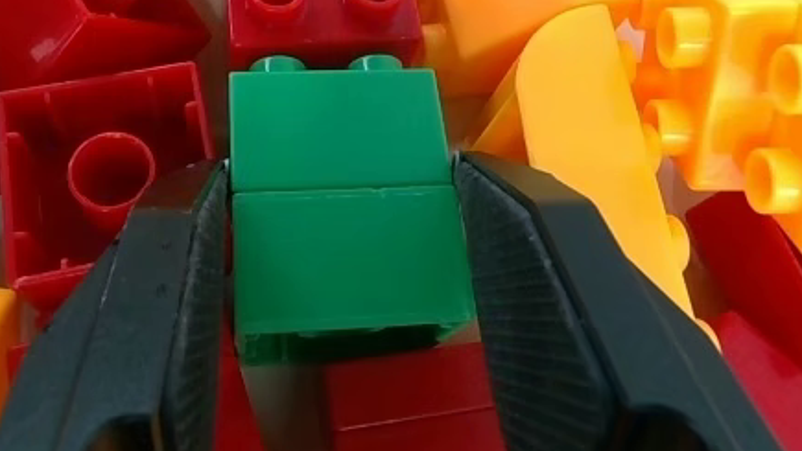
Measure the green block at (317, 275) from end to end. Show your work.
Actual size ~ 3.1 cm
Edges: (234, 279), (466, 270)
Size in the image = sqrt((466 - 234)**2 + (279 - 270)**2) = 232 px
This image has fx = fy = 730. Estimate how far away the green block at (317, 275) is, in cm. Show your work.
Distance = focal length * actual size / size in the image = 730 * 3.1 / 232 = 9.8 cm
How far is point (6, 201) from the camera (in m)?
0.096
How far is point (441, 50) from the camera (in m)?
0.128
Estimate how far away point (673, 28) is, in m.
0.098
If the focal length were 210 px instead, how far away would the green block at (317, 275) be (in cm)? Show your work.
Distance = focal length * actual size / size in the image = 210 * 3.1 / 232 = 2.8 cm
